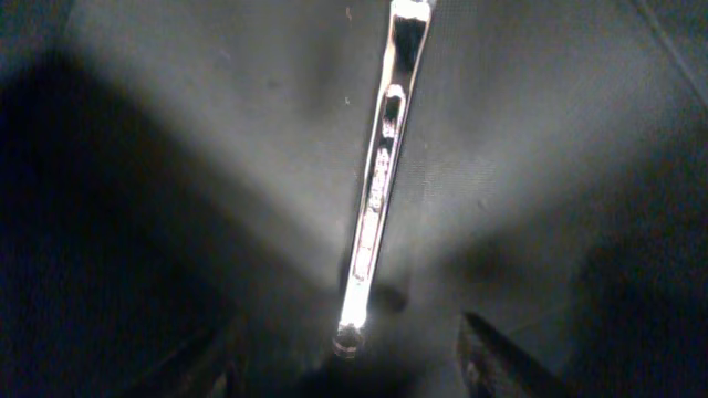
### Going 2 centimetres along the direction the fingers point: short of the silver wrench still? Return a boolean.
true

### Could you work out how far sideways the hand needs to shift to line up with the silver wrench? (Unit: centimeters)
1.4 centimetres right

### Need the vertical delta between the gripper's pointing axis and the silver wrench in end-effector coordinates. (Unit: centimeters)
7.4 centimetres up

